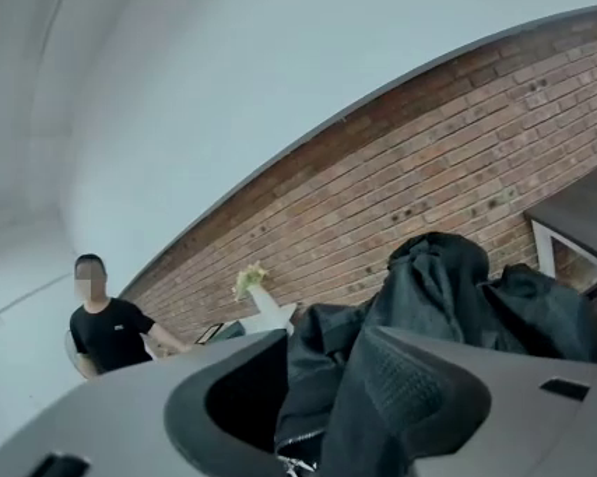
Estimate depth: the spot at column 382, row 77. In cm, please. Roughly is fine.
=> About 55 centimeters.
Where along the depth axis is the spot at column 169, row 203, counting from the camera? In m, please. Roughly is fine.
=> About 1.10 meters.
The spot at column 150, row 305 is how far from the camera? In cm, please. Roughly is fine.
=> About 193 centimeters.
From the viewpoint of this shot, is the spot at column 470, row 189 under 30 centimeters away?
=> No.
